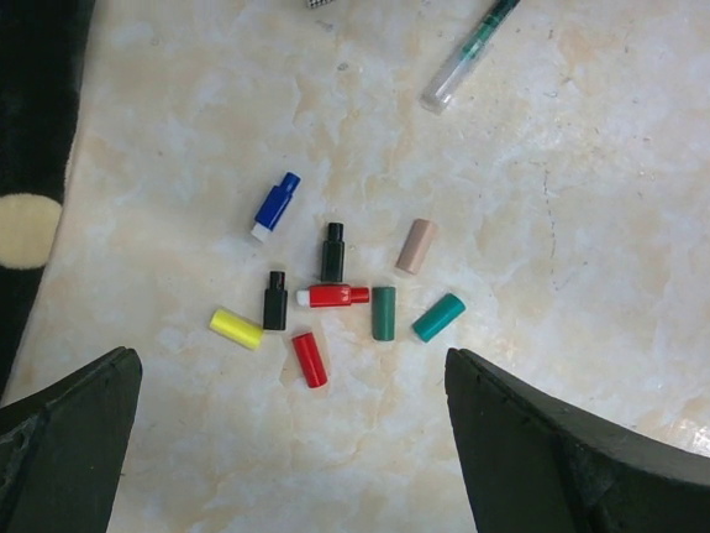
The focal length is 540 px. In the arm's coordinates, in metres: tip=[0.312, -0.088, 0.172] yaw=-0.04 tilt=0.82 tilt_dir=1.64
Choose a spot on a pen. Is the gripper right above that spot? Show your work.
Pen: at (457, 67)
Where the gripper would land: (321, 314)
Gap right in the picture ≈ 0.075 m
Gap up in the picture ≈ 0.140 m
Picture right, in the arm's axes = (cos(yaw), sin(yaw)) = (cos(-0.04), sin(-0.04)) = (0.999, -0.040)
Picture up, in the arm's axes = (-sin(yaw), cos(yaw)) = (0.040, 0.999)
Move = gap right × picture right + gap up × picture up = 0.075 × (0.999, -0.040) + 0.140 × (0.040, 0.999) = (0.081, 0.137) m
New position = tip + move = (0.312, -0.088) + (0.081, 0.137) = (0.393, 0.049) m
Distance to move = √(0.081² + 0.137²) = 0.159 m
Lined up (within 0.02 m)? 0.159 ≥ 0.02, so no
